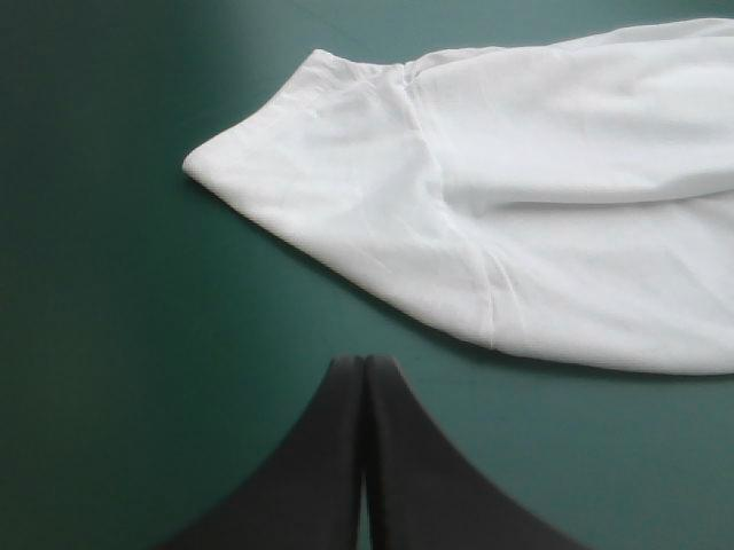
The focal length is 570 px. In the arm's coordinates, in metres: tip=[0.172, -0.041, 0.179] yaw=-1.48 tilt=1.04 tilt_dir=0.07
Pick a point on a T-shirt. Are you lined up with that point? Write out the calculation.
T-shirt: pixel (526, 218)
Going straight down, the gripper lands at: (365, 523)
Error right in the picture ~ 0.087 m
Error up in the picture ~ 0.144 m
Picture right, in the arm's axes = (cos(yaw), sin(yaw)) = (cos(-1.48), sin(-1.48)) = (0.091, -0.996)
Picture up, in the arm's axes = (-sin(yaw), cos(yaw)) = (0.996, 0.091)
Move = error right * picture right + error up * picture up = 0.087 * (0.091, -0.996) + 0.144 * (0.996, 0.091) = (0.151, -0.074) m
New position = tip + move = (0.172, -0.041) + (0.151, -0.074) = (0.323, -0.115) m
Length of the move = sqrt(0.151**2 + (-0.074)**2) = 0.168 m
Lined up (within 0.02 m)? 0.168 >= 0.02, so no
